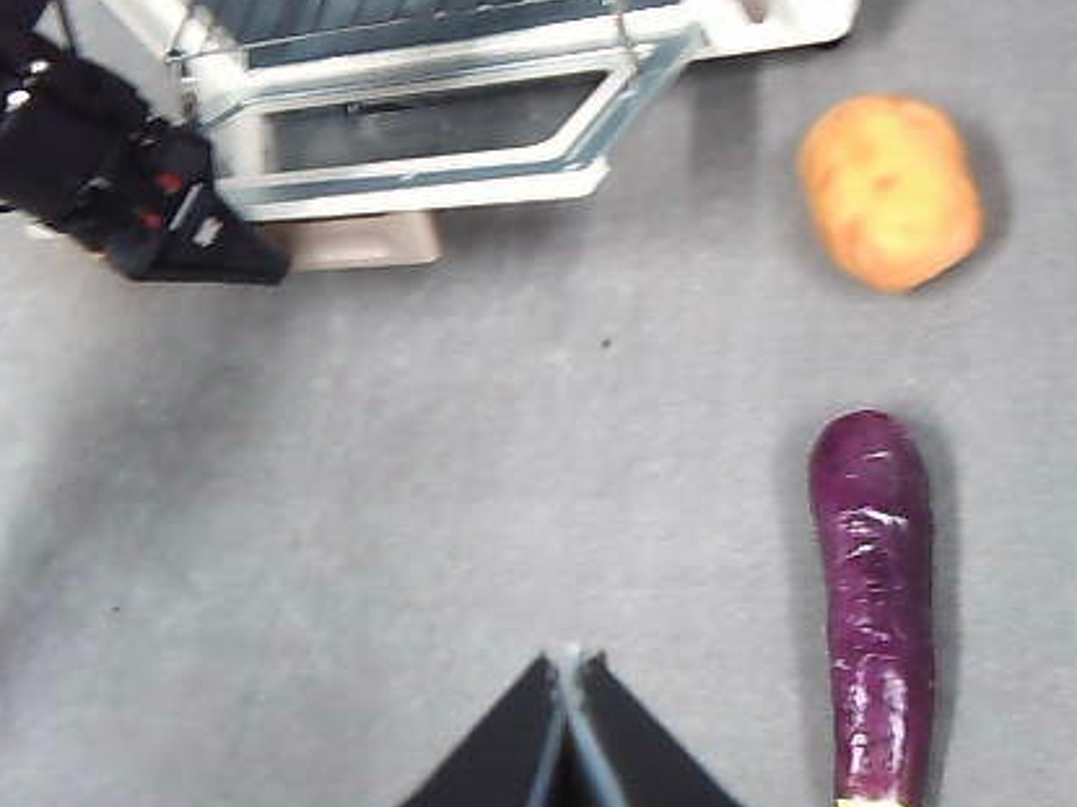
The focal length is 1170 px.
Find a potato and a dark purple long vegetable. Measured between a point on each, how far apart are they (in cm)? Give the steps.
Potato: pixel (881, 162), depth ≈ 45.4 cm
Dark purple long vegetable: pixel (870, 486), depth ≈ 41.5 cm
Difference in the image plane ≈ 12.6 cm
Depth difference = 45.4 - 41.5 = 3.9 cm
Total distance = sqrt(difference in the image plane^2 + depth difference^2) = sqrt(12.6^2 + 3.9^2) = 13.2 cm
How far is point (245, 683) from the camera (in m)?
0.533
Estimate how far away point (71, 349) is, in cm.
67.1
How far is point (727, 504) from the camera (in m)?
0.481
